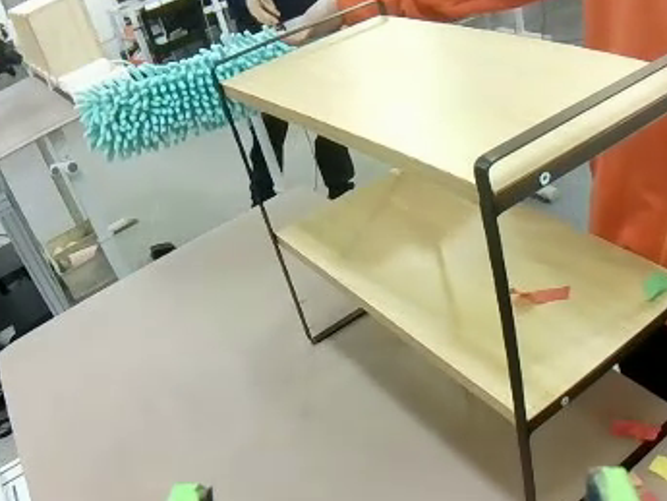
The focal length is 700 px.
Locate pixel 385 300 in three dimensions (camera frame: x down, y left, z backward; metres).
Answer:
(0.045, -0.047, -0.632)

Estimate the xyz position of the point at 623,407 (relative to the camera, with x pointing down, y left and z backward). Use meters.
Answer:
(0.148, -0.278, -0.627)

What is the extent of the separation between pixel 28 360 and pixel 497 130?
94.0 centimetres

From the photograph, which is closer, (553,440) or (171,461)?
(553,440)

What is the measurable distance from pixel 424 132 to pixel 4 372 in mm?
923

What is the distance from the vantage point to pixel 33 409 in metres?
0.967

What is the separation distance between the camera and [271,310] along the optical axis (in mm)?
963

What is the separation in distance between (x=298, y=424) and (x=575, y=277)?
0.356 meters

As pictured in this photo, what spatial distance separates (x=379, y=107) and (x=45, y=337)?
2.773 ft

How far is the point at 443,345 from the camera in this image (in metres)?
0.555

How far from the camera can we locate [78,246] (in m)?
2.488

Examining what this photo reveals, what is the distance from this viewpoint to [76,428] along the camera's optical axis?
0.892m

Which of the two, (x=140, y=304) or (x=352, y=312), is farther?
(x=140, y=304)

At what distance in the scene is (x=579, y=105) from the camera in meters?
0.385

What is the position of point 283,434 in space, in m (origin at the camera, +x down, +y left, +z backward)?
(0.201, 0.056, -0.758)

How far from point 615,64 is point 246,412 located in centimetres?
56.0

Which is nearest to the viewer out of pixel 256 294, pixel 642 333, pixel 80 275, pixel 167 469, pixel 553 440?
pixel 642 333

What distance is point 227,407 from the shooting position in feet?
2.710

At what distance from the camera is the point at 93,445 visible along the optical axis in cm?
85.0

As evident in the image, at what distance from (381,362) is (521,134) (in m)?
0.472

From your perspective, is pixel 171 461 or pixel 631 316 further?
pixel 171 461

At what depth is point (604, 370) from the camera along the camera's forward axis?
0.476 m

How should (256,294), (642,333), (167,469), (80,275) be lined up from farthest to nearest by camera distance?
(80,275) → (256,294) → (167,469) → (642,333)
